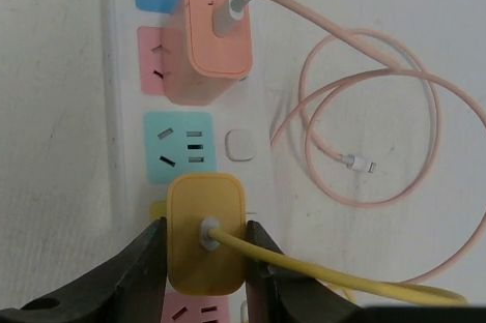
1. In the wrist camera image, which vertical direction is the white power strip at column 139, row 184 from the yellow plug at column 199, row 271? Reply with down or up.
up
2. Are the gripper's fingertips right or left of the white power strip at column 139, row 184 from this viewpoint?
right
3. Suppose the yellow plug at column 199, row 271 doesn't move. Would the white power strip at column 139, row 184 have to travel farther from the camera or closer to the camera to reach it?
closer
